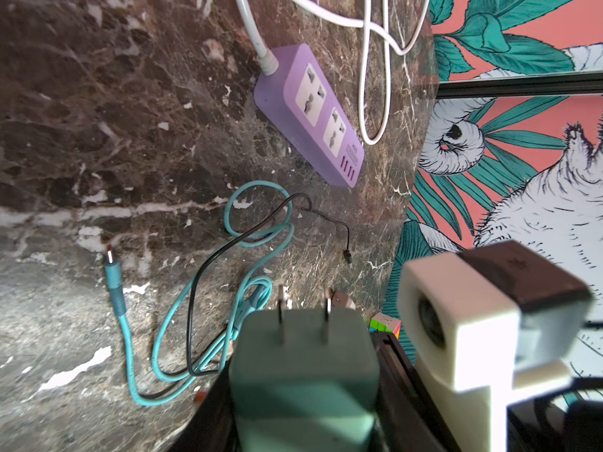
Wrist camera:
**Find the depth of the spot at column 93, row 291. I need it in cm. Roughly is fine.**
14 cm

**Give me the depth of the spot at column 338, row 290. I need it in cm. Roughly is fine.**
41 cm

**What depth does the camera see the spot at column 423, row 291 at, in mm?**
90 mm

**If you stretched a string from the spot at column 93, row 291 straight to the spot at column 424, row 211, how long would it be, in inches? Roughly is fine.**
30 in

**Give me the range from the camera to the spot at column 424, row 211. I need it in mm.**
722 mm

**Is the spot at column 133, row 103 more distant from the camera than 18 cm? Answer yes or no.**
No

